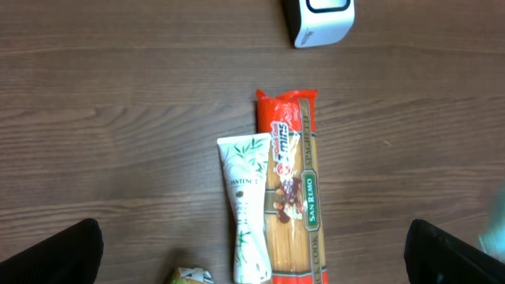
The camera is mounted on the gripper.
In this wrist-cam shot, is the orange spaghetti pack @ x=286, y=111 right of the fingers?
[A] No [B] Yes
B

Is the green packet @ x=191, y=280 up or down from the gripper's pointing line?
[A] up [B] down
B

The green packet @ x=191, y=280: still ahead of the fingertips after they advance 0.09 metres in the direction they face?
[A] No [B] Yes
B

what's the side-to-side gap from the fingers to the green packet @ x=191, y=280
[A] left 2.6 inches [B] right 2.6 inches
A

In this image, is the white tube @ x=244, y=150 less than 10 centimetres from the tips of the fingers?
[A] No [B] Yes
A

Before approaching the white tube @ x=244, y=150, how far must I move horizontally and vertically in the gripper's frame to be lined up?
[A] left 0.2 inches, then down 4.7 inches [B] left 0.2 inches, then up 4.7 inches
A

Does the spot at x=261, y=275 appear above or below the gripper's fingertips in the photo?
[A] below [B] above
A

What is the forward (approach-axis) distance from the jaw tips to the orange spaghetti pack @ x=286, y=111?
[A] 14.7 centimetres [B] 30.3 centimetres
B

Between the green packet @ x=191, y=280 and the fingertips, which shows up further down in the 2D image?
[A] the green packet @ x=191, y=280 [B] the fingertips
A

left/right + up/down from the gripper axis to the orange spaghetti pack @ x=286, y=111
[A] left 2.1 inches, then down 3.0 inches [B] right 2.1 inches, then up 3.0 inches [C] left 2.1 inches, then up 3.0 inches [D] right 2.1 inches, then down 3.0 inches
D

